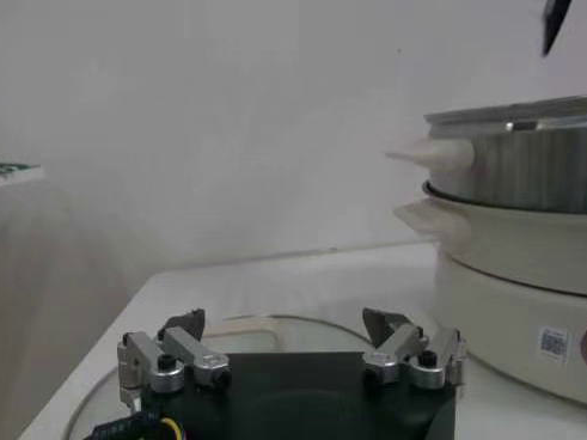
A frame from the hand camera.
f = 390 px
I'm trying to tell which is farther from the camera, pixel (569, 268) or pixel (78, 340). Pixel (78, 340)
What is the Euclidean distance between pixel (78, 340) and pixel (471, 383)? (Unit: cm) 68.6 cm
Guess how far pixel (332, 141) is from the lens. (Unit: cm) 67.2 cm
Tell me the distance from the viewpoint to pixel (426, 74). (Unit: cm) 65.8 cm
